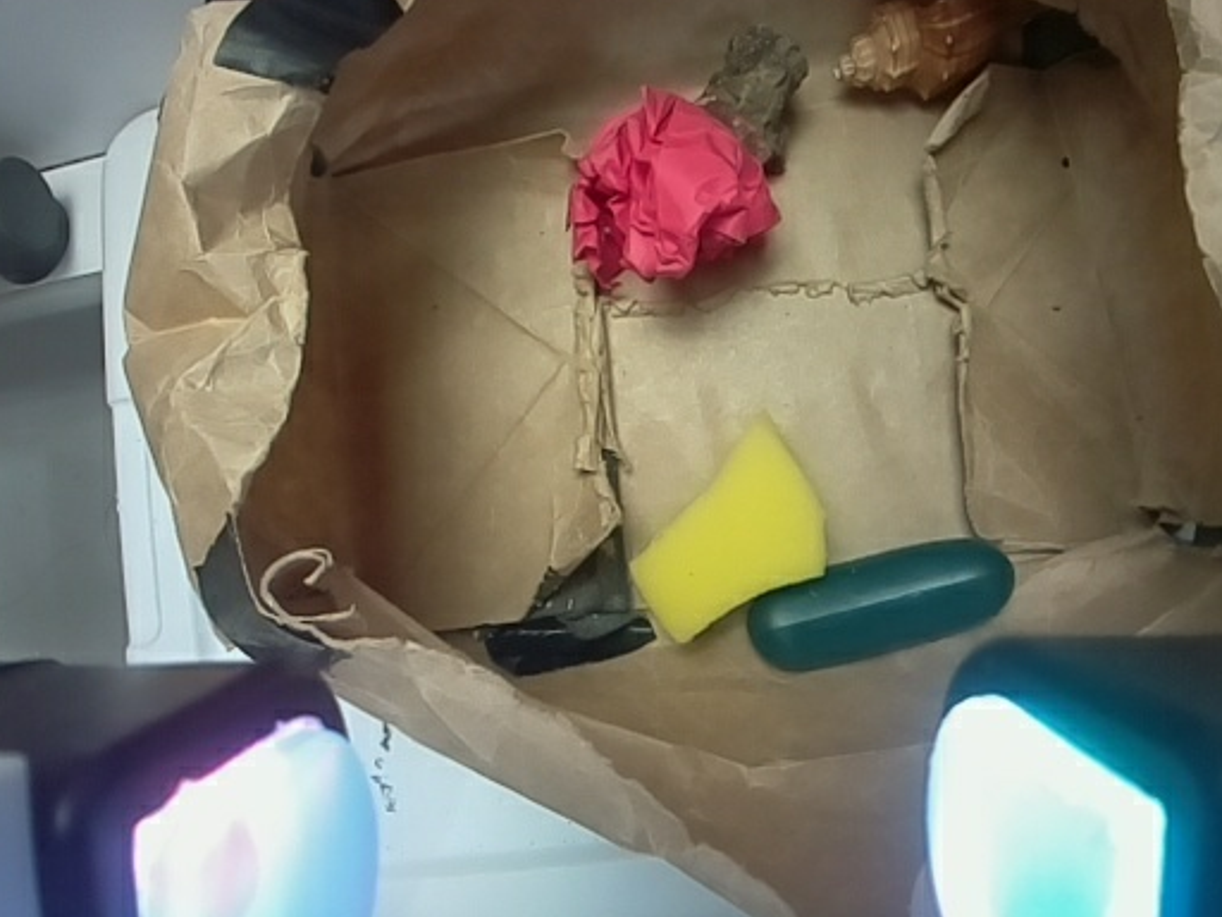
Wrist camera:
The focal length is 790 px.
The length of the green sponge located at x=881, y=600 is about 7.4 centimeters.
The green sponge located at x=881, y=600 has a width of 2.6 centimeters.
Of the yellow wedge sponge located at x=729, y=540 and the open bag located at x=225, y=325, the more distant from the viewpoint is the yellow wedge sponge.
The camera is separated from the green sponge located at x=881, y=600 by 21.3 centimeters.
